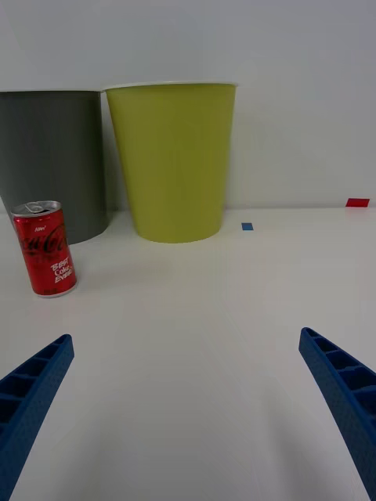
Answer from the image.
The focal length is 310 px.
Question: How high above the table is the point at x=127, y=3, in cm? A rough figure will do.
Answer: 36 cm

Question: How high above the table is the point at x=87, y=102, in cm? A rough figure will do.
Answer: 21 cm

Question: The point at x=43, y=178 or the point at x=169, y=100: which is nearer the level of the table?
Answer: The point at x=43, y=178

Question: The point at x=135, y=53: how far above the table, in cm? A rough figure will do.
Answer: 29 cm

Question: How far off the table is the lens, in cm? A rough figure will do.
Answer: 20 cm

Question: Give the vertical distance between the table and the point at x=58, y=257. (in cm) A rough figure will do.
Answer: 5 cm

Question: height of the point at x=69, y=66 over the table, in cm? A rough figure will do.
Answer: 27 cm

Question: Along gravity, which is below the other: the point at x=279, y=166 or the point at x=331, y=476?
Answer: The point at x=331, y=476

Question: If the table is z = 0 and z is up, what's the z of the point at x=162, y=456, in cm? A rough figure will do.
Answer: 0 cm

